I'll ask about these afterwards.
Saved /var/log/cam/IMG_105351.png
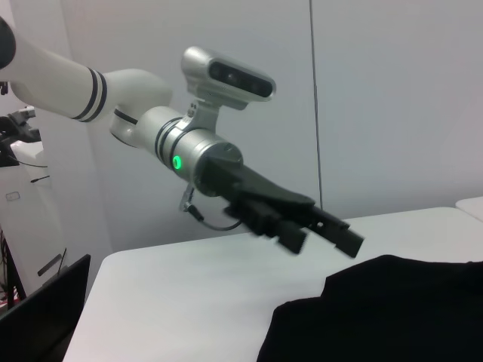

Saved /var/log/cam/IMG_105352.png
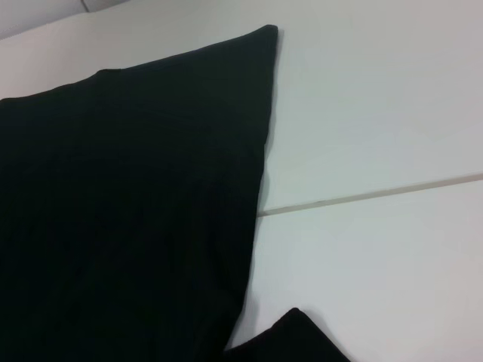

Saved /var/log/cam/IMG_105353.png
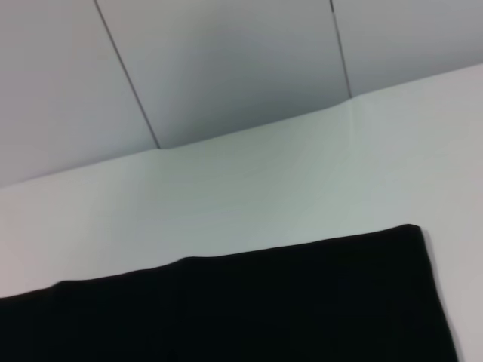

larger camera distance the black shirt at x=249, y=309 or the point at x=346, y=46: point at x=346, y=46
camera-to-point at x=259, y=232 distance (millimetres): 524
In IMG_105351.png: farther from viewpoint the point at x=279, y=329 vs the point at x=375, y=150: point at x=375, y=150
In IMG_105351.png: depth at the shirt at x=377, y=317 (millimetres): 494
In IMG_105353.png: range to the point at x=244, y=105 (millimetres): 863
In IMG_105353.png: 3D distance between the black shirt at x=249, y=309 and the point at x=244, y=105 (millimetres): 520
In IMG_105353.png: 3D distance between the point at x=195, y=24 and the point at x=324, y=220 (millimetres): 467
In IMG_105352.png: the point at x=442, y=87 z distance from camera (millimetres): 382
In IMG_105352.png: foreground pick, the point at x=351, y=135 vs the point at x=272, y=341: point at x=272, y=341
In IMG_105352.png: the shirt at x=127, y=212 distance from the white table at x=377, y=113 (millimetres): 228
